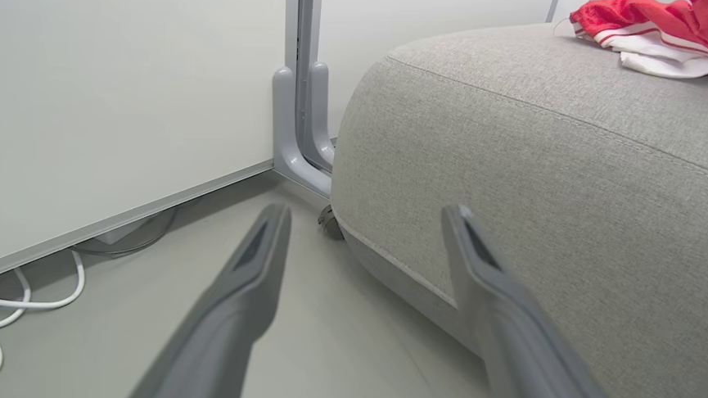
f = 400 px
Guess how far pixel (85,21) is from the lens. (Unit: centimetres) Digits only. 42.0
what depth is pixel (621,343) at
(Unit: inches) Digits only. 11.4
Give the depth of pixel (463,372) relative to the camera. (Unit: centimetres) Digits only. 47.7
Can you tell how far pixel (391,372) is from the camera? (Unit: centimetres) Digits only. 47.2
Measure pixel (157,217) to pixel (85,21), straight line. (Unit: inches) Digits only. 12.5
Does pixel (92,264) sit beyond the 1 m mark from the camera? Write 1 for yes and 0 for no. 0
